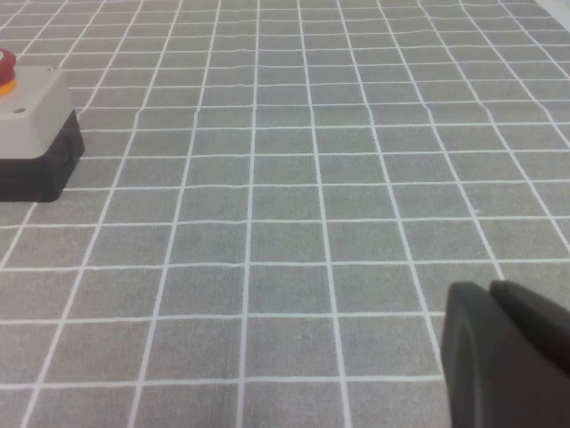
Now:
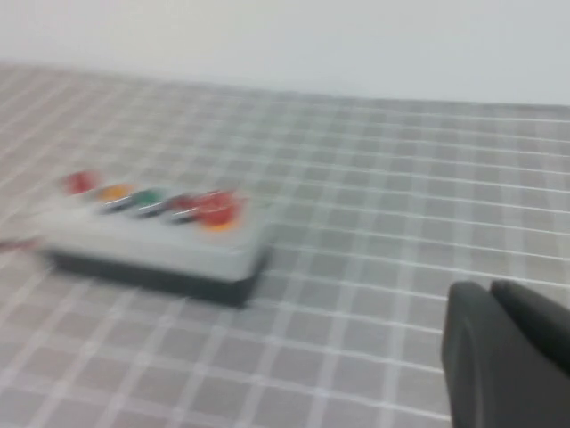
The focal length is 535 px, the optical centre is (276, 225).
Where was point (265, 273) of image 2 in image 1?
[74, 160]
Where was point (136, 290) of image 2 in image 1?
out of view
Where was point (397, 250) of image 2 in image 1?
[235, 117]
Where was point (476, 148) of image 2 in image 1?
[314, 18]
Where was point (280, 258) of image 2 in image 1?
[92, 142]
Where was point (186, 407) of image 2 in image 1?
out of view
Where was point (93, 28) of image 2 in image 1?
out of view
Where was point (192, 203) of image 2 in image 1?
out of view
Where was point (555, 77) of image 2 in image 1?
out of view
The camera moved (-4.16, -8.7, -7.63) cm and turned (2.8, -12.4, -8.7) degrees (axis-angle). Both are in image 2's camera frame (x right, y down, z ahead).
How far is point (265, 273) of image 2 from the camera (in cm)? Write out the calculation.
In image 1: (74, 160)
Lens distortion: small
Without the rotation = (74, 160) rotated by (-2.8, 12.4, 8.7) degrees = (208, 170)
Shift in y = 170 - 273 = -103 px
Pixels from centre = 170 - 225 = -55 px
Depth = (focal length * move down - pixels from centre * move ahead) / shift = (535 * (-8.7) - (-55) * (-7.63)) / (-103) = (-4654.5 - 419.65) / (-103) = -5074.15 / (-103) = 49.3 cm
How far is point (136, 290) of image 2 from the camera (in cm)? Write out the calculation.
In image 1: out of view, so can't triangulate
Depth by eye ≈ 48.6 cm
